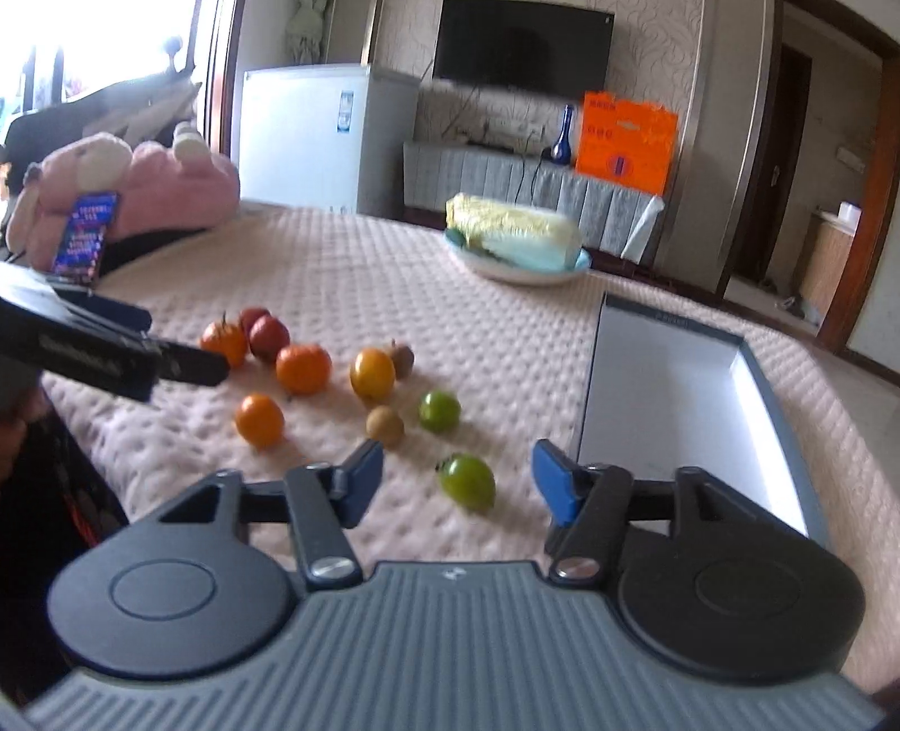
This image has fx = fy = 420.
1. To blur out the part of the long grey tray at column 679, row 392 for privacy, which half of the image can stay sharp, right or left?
left
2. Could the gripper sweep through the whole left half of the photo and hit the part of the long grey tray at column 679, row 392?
no
